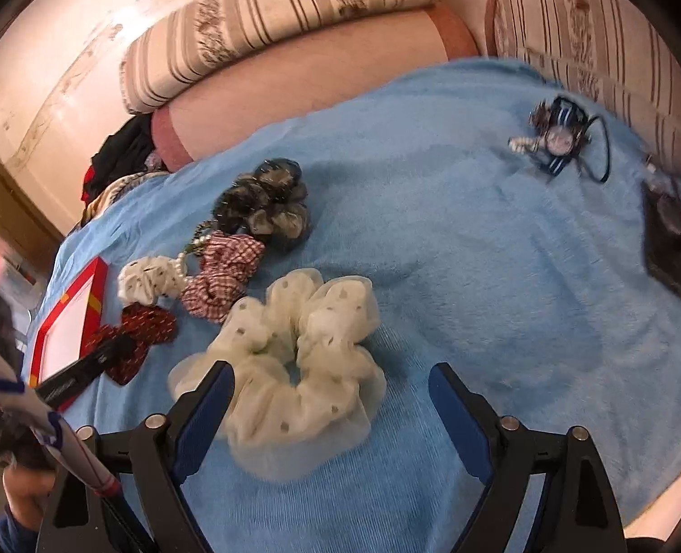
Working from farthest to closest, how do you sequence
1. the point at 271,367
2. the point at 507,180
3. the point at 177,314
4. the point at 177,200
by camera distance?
the point at 177,200 > the point at 177,314 > the point at 507,180 > the point at 271,367

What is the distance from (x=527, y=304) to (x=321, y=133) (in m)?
0.36

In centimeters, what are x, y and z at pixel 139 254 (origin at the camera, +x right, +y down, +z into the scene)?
(-30.1, -3.6, 33.6)

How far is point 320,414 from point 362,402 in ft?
0.07

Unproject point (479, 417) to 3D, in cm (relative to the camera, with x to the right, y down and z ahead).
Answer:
(4.4, 4.3, 7.0)

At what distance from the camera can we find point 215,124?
0.50m

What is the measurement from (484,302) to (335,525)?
0.16m

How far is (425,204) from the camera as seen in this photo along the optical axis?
0.23m

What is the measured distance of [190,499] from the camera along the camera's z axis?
0.12 m

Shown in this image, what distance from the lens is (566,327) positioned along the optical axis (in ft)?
0.40

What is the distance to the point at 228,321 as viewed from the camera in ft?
0.52

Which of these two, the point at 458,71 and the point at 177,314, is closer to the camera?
the point at 177,314

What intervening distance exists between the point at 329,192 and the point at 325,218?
1.52 inches

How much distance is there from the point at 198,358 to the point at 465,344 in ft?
0.52

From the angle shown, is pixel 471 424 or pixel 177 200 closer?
pixel 471 424

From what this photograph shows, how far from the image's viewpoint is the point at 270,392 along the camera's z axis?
0.401 ft

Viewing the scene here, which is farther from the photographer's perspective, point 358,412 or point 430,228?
point 430,228

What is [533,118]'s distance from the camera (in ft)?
0.79

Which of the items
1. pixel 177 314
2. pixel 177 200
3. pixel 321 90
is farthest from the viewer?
pixel 321 90

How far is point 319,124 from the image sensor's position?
400mm

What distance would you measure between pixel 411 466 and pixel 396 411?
0.03m

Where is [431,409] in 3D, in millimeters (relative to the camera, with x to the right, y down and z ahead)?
(49, 70, 130)

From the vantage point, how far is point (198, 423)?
2.75 inches
